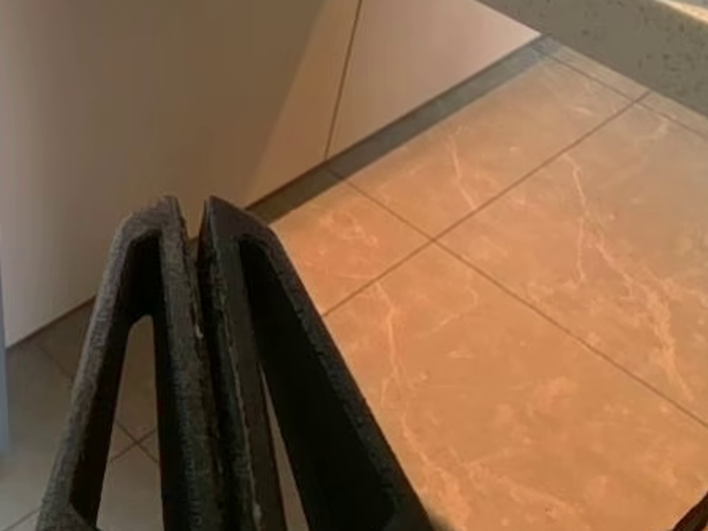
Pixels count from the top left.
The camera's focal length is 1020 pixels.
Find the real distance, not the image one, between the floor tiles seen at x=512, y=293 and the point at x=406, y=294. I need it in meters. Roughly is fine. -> 0.15 meters
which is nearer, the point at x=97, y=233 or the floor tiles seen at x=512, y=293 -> the point at x=97, y=233
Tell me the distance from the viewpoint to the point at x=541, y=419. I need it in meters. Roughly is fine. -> 1.38 meters
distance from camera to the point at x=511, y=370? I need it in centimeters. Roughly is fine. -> 143 centimeters
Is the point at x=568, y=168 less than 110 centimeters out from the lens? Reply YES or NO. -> NO
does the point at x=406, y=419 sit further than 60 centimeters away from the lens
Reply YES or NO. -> YES
